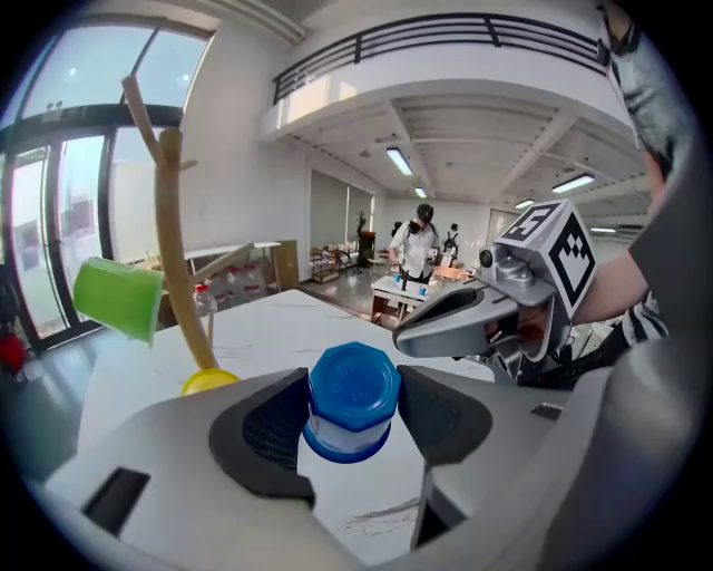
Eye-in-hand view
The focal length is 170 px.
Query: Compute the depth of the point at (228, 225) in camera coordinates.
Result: The depth is 203 cm.
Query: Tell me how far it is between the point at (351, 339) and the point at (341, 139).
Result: I'd say 345 cm.
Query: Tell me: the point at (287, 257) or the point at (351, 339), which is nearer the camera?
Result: It's the point at (351, 339).
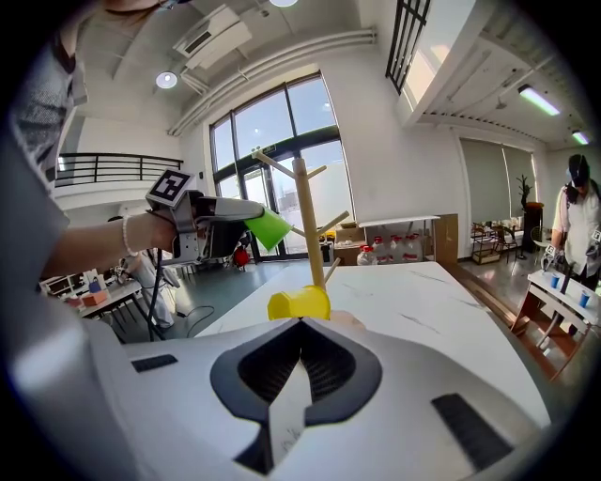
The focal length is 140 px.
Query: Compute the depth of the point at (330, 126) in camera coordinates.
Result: The depth is 237 cm.
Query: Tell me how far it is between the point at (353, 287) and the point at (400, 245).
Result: I'd say 188 cm.
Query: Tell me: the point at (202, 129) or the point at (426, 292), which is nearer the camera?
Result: It's the point at (426, 292).
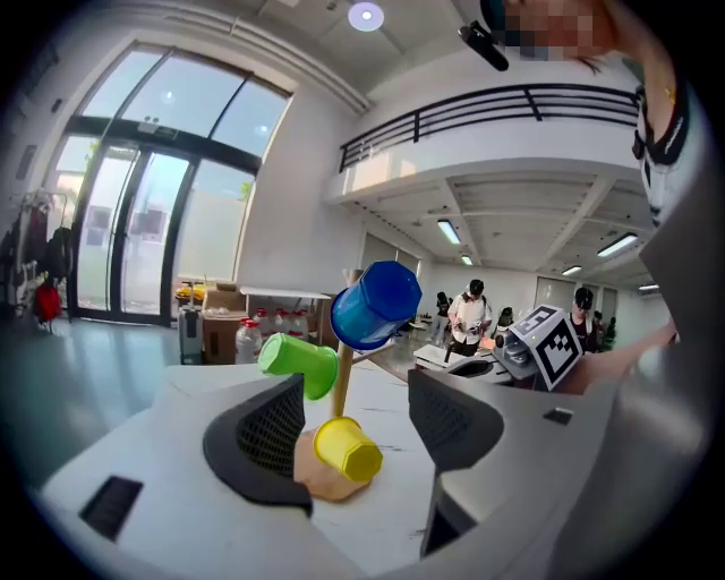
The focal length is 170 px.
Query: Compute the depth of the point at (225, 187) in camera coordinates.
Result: The depth is 194 cm.
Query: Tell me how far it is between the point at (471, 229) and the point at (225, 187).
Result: I'd say 460 cm.
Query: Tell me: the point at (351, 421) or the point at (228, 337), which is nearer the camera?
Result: It's the point at (351, 421).
